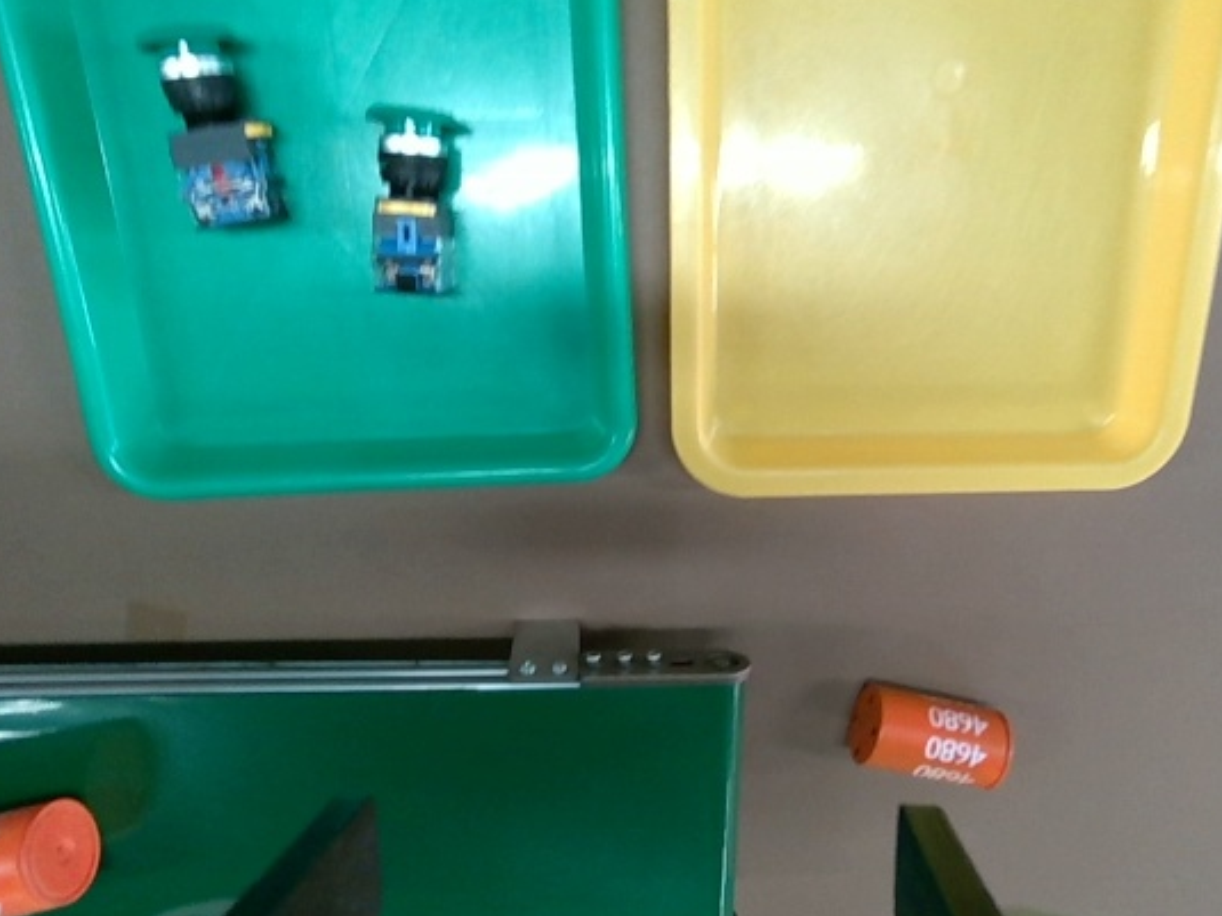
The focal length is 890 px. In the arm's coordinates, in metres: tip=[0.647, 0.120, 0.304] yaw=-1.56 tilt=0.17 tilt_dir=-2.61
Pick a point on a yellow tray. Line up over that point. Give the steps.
Yellow tray: at (955, 163)
Spot straight below the gripper: (627, 468)
Offset right in the picture ≈ 0.164 m
Offset up in the picture ≈ 0.147 m
Picture right, in the arm's axes = (cos(yaw), sin(yaw)) = (cos(-1.56), sin(-1.56)) = (0.011, -1.000)
Picture up, in the arm's axes = (-sin(yaw), cos(yaw)) = (1.000, 0.011)
Move = offset right × picture right + offset up × picture up = 0.164 × (0.011, -1.000) + 0.147 × (1.000, 0.011) = (0.149, -0.162) m
Goal = tip + move = (0.647, 0.120) + (0.149, -0.162) = (0.796, -0.042) m
Length of the move = √(0.149² + (-0.162)²) = 0.220 m
Lined up before moving (within 0.02 m)? 0.220 ≥ 0.02, so no
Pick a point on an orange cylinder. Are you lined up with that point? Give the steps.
Orange cylinder: at (919, 734)
Spot straight below the gripper: (627, 468)
Offset right in the picture ≈ 0.154 m
Offset up in the picture ≈ -0.150 m
Picture right, in the arm's axes = (cos(yaw), sin(yaw)) = (cos(-1.56), sin(-1.56)) = (0.011, -1.000)
Picture up, in the arm's axes = (-sin(yaw), cos(yaw)) = (1.000, 0.011)
Move = offset right × picture right + offset up × picture up = 0.154 × (0.011, -1.000) + (-0.150) × (1.000, 0.011) = (-0.148, -0.156) m
Goal = tip + move = (0.647, 0.120) + (-0.148, -0.156) = (0.499, -0.036) m
Length of the move = √((-0.148)² + (-0.156)²) = 0.215 m
Lined up (within 0.02 m)? 0.215 ≥ 0.02, so no
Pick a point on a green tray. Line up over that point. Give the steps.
Green tray: at (245, 364)
Spot straight below the gripper: (627, 468)
Offset right in the picture ≈ -0.182 m
Offset up in the picture ≈ 0.058 m
Picture right, in the arm's axes = (cos(yaw), sin(yaw)) = (cos(-1.56), sin(-1.56)) = (0.011, -1.000)
Picture up, in the arm's axes = (-sin(yaw), cos(yaw)) = (1.000, 0.011)
Move = offset right × picture right + offset up × picture up = -0.182 × (0.011, -1.000) + 0.058 × (1.000, 0.011) = (0.056, 0.183) m
Goal = tip + move = (0.647, 0.120) + (0.056, 0.183) = (0.703, 0.303) m
Length of the move = √(0.056² + 0.183²) = 0.191 m
Lined up before moving (within 0.02 m)? 0.191 ≥ 0.02, so no
